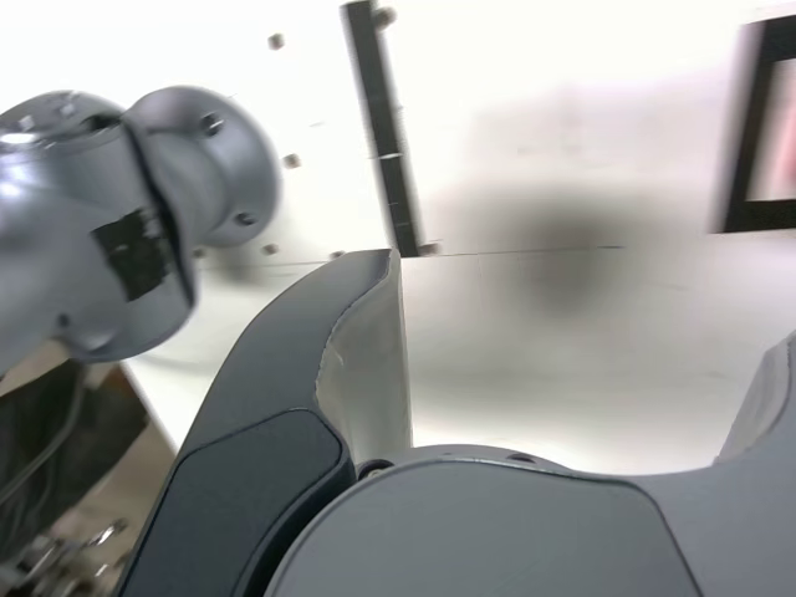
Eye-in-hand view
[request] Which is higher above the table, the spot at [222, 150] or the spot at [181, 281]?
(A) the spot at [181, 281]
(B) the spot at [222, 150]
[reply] A
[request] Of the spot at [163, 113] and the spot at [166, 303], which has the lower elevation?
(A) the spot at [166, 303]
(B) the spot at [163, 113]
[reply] B
